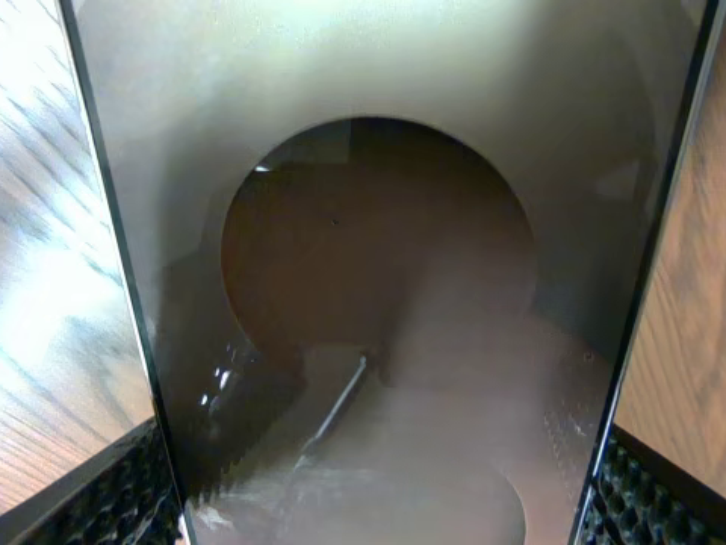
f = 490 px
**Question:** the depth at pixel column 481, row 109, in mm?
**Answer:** The camera is 63 mm from pixel column 481, row 109.

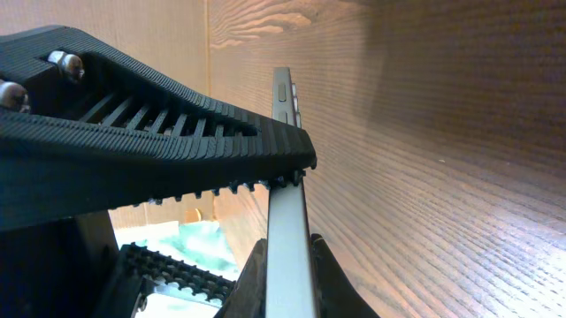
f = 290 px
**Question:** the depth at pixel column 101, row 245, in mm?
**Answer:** The camera is 116 mm from pixel column 101, row 245.

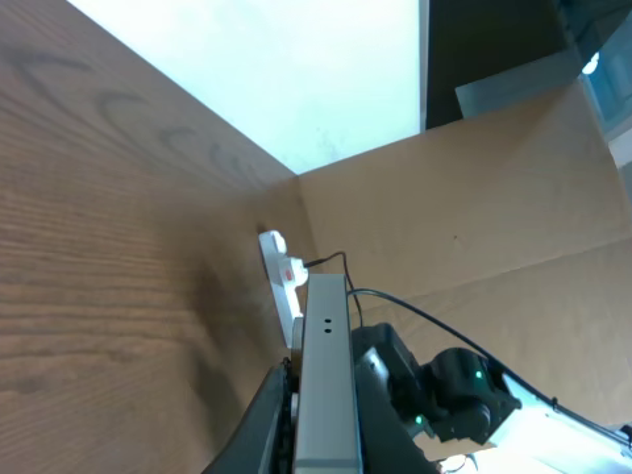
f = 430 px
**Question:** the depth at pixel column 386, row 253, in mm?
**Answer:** The camera is 1111 mm from pixel column 386, row 253.

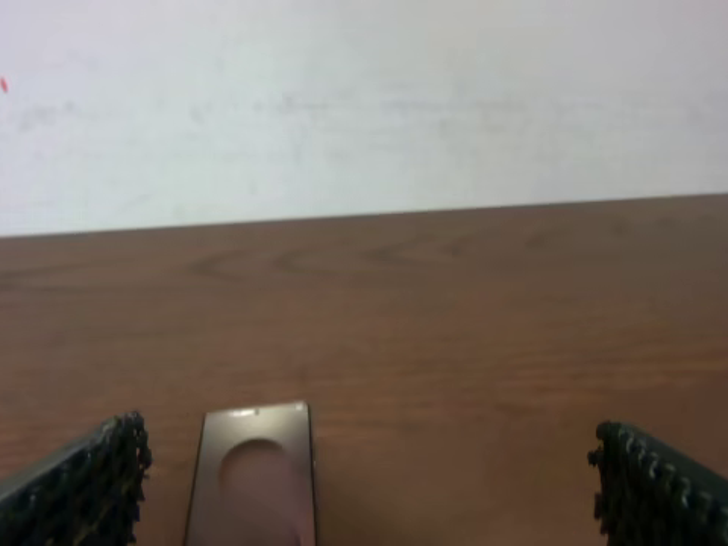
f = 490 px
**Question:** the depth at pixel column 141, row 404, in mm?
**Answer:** The camera is 372 mm from pixel column 141, row 404.

